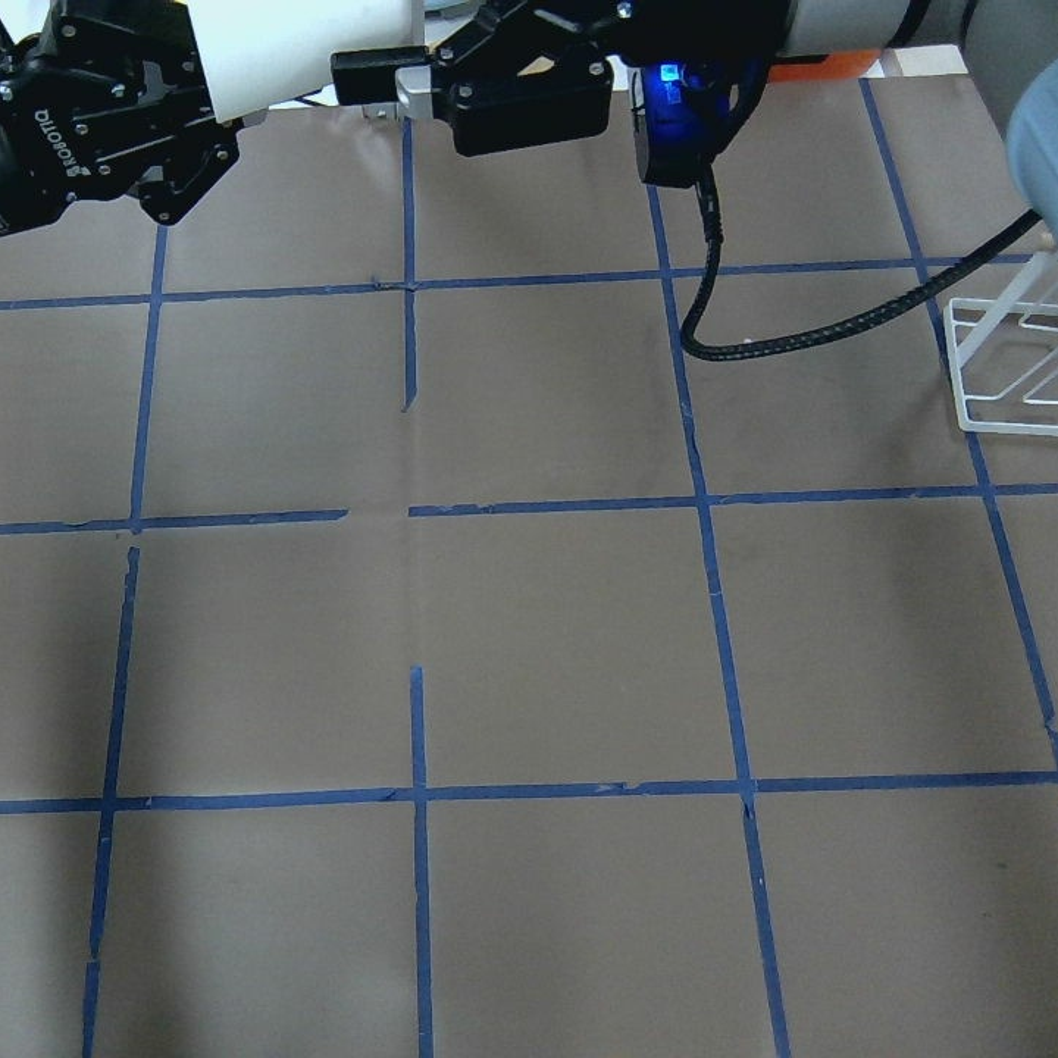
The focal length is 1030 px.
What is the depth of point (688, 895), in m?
0.74
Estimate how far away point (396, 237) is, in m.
1.00
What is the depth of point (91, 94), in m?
0.42
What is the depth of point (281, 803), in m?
0.79
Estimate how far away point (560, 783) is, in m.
0.78
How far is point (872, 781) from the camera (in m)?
0.77
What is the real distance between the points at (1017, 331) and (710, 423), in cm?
29.0
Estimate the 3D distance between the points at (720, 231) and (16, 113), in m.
0.73
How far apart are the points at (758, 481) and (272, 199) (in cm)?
54.6
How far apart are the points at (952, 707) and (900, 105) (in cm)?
62.3
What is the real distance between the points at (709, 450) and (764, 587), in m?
0.13
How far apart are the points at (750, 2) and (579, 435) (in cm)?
54.2
